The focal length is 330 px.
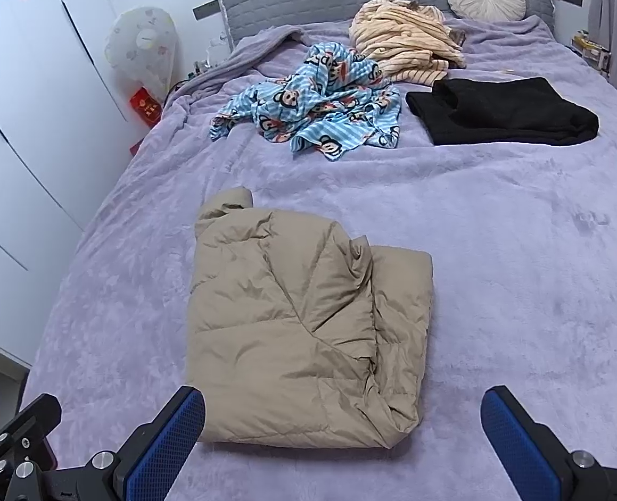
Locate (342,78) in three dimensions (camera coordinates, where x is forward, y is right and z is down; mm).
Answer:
(772, 74, -449)

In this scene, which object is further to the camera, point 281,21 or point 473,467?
point 281,21

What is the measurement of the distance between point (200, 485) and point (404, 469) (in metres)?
0.250

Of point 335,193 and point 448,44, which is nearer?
point 335,193

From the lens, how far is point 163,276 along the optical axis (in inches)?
21.92

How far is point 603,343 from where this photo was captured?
11.64 inches

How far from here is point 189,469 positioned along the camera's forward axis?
33.2cm

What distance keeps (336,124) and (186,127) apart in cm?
54.4

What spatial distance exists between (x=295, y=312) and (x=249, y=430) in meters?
0.134

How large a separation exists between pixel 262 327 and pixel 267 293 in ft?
0.126

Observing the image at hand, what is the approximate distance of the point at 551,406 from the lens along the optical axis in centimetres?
28.1

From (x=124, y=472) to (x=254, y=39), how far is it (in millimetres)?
1492

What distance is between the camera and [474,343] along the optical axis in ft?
1.210

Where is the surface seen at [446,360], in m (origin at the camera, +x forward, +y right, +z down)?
(0.366, 0.170, 0.134)

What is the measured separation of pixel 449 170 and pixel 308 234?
35.7 centimetres

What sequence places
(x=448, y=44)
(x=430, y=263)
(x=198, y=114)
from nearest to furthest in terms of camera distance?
(x=430, y=263)
(x=448, y=44)
(x=198, y=114)

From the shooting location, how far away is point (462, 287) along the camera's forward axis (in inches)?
16.51

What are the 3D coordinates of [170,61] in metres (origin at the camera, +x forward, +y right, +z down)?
(1.681, -0.877, -1.201)

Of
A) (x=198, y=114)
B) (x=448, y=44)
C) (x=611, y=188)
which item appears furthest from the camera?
(x=198, y=114)

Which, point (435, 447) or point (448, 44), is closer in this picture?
point (435, 447)

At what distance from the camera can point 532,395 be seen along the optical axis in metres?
0.299

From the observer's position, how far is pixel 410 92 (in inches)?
28.07

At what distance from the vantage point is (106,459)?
63 mm
